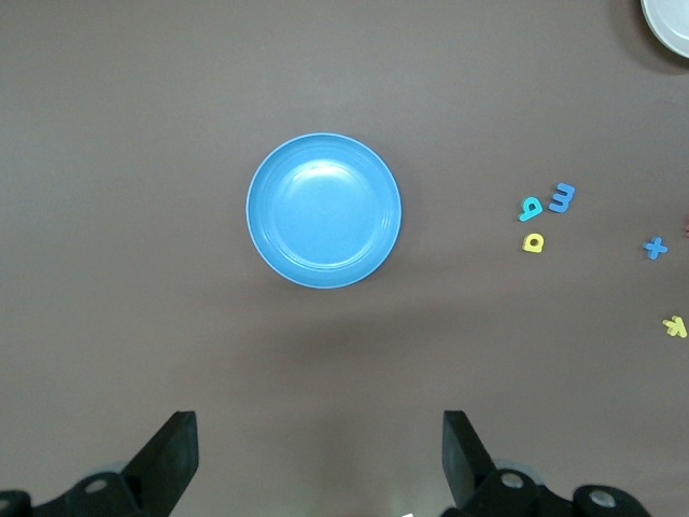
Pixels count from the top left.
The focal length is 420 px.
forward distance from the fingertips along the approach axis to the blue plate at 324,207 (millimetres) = 390
